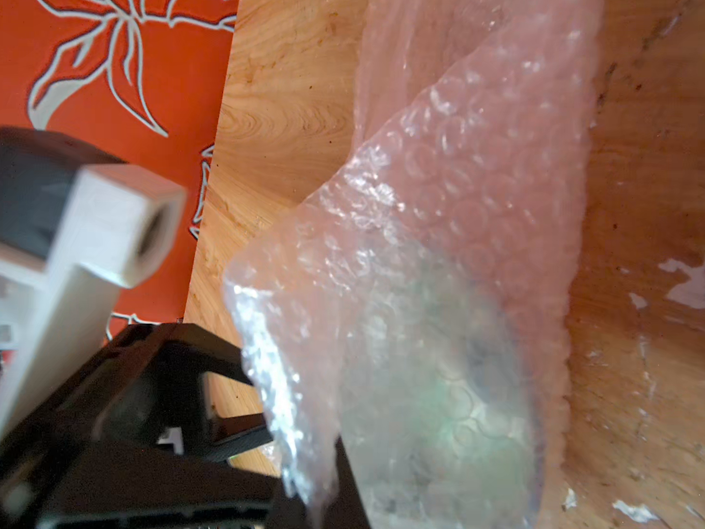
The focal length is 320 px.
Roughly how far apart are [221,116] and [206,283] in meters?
0.261

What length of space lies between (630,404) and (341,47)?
0.951 ft

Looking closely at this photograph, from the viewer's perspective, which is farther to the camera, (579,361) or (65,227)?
(579,361)

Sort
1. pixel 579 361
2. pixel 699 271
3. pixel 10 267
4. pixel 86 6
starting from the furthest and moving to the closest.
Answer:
1. pixel 86 6
2. pixel 579 361
3. pixel 699 271
4. pixel 10 267

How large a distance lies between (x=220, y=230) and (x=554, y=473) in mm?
463

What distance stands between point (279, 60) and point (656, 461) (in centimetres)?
42.0

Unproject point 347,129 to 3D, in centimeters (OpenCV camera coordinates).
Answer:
(-0.6, -10.5, 26.7)

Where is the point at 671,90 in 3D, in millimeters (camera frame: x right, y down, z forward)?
(114, -59, 128)

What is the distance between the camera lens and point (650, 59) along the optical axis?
0.436ft

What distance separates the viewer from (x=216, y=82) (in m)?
0.532

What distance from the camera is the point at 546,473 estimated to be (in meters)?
0.150

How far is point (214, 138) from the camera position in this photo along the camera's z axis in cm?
52.7

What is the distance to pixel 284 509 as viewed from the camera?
2.54 inches

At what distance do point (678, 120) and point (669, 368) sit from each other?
0.268 feet

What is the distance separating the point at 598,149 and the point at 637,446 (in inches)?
4.18

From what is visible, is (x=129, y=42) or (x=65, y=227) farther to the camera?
(x=129, y=42)

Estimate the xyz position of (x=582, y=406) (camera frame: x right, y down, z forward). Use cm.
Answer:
(9.2, 5.3, 14.4)

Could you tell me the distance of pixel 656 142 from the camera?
13.1 centimetres

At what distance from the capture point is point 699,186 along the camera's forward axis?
12.3 cm

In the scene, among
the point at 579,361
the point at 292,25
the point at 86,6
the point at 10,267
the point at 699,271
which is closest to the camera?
the point at 10,267

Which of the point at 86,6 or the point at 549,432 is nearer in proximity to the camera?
the point at 549,432

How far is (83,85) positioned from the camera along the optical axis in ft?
1.420

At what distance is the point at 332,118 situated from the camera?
282mm
